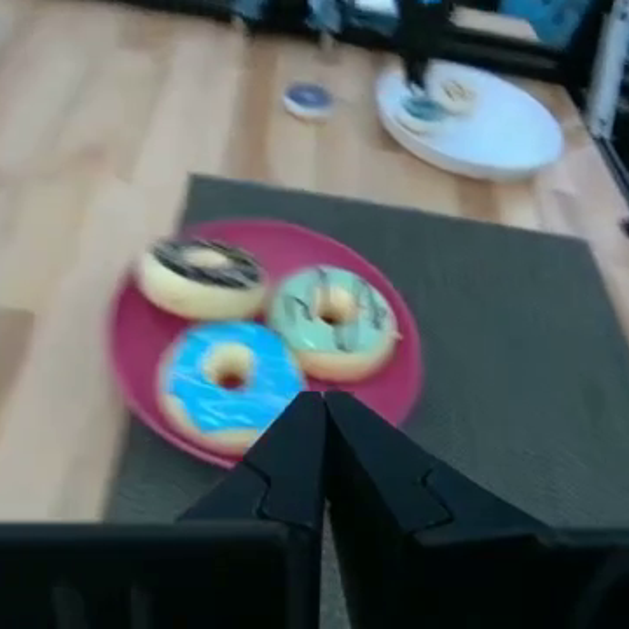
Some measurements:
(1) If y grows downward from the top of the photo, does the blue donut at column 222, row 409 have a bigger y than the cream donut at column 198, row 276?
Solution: yes
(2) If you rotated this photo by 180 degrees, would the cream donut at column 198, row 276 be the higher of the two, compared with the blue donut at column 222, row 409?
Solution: no
